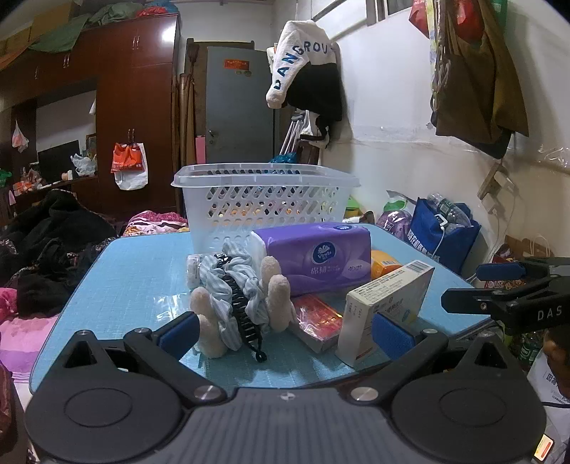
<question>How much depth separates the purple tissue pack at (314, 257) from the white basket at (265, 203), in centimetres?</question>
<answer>10.4 centimeters more distance.</answer>
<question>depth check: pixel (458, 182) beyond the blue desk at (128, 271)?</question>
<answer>Yep</answer>
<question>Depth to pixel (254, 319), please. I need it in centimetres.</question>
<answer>Somewhere near 22.0 centimeters.</answer>
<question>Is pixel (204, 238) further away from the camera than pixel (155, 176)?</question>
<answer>Nope</answer>
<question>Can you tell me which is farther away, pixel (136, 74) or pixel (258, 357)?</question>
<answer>Pixel (136, 74) is further.</answer>
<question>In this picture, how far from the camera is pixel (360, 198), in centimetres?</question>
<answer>I'd estimate 138.9 centimeters.</answer>
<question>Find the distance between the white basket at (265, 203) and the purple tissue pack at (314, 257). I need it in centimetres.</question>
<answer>I'd say 14.1 centimeters.</answer>
